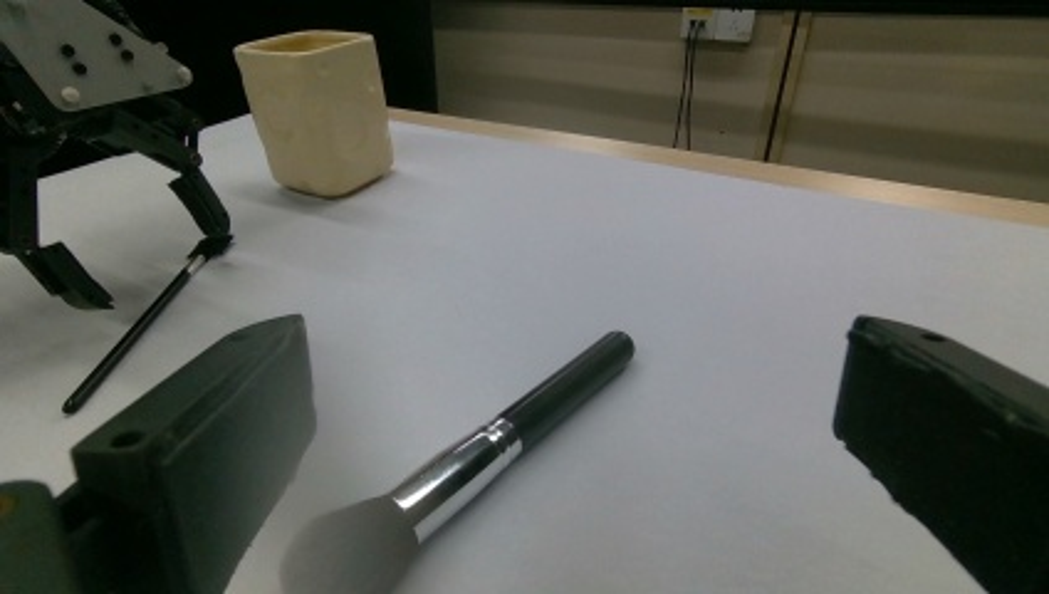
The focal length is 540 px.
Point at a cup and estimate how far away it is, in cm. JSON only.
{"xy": [310, 75], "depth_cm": 36.6}
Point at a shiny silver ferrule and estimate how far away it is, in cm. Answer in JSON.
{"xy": [453, 476], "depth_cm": 18.3}
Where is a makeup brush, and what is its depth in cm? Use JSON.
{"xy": [352, 553], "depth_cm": 16.8}
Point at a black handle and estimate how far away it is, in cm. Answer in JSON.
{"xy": [538, 414], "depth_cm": 21.0}
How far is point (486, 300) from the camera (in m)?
0.30
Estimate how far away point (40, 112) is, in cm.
24.3
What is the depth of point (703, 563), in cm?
17.1
